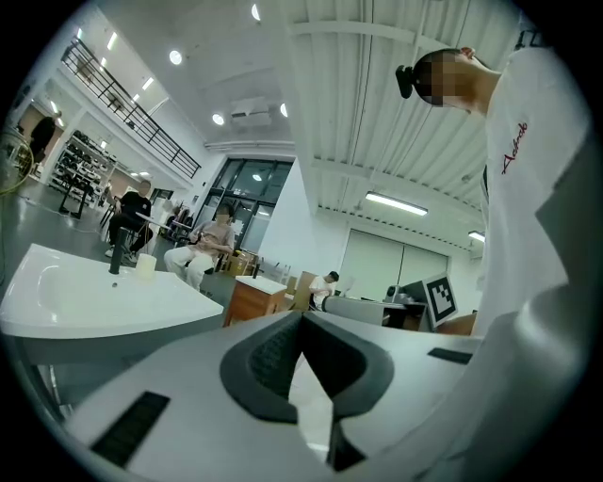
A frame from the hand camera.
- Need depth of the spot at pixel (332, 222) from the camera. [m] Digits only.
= 3.93
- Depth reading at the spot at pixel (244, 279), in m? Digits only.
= 1.36
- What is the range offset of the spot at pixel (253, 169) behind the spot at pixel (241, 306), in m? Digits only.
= 4.06
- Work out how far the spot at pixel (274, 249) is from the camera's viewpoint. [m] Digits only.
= 3.95
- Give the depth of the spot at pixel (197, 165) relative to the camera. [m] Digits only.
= 5.16
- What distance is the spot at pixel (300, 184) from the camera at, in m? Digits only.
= 4.35
